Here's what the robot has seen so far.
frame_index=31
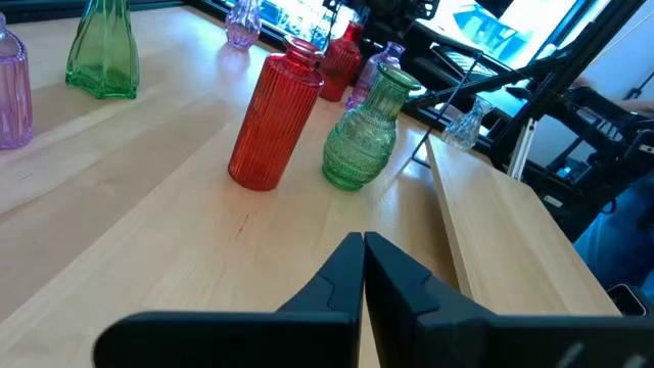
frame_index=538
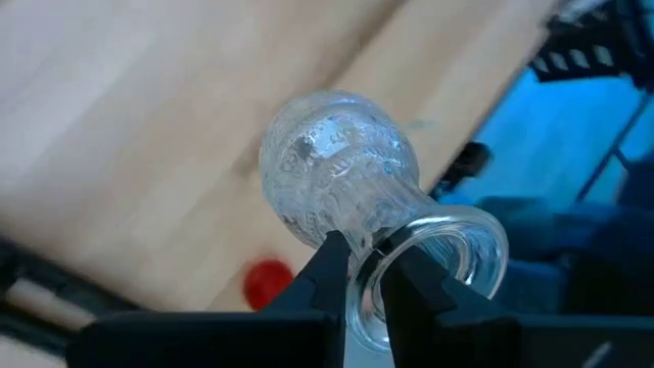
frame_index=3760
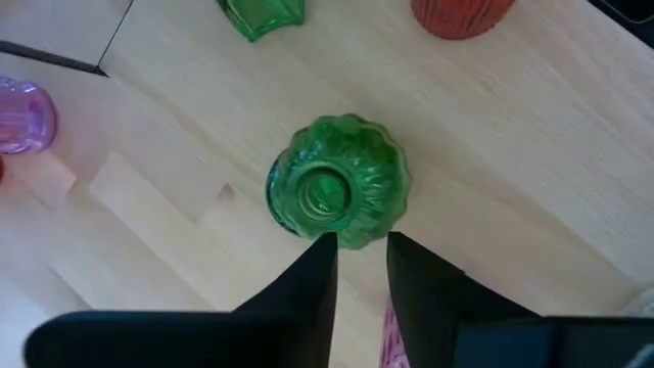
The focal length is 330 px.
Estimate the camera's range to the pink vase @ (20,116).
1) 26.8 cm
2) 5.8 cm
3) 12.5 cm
1

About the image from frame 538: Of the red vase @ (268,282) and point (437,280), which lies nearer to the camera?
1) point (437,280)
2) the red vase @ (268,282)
1

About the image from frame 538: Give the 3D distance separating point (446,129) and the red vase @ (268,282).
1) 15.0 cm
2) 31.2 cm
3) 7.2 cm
2

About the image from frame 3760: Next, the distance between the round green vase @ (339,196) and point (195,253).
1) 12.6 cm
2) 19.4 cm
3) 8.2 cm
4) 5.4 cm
2

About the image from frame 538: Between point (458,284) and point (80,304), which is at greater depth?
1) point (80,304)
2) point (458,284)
1

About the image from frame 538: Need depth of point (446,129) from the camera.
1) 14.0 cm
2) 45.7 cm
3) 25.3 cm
2

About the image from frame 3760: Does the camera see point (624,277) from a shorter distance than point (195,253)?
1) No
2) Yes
2

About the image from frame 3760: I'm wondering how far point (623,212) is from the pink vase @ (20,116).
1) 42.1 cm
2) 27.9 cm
1

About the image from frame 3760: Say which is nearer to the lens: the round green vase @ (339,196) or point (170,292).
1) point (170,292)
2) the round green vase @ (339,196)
2

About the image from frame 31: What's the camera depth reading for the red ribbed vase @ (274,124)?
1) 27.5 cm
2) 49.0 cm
1

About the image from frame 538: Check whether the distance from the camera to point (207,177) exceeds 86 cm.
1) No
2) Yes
1

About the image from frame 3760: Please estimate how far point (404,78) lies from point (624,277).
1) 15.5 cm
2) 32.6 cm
1

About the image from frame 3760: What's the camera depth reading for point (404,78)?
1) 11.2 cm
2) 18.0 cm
2

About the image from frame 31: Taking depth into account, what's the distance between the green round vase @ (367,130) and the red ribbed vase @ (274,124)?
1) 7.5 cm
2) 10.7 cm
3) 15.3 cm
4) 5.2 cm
2

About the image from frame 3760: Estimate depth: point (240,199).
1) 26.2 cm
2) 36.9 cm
1

